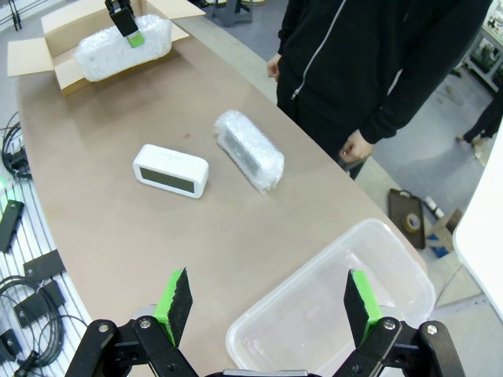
[request] Give the depth of the bare white clock @ [170, 170] relative to the camera. (in inches) Leave out the unit.
[reply] 19.2
[request] real length of the bare white clock @ [170, 170] (inches)? Leave out the unit.
[reply] 5.5
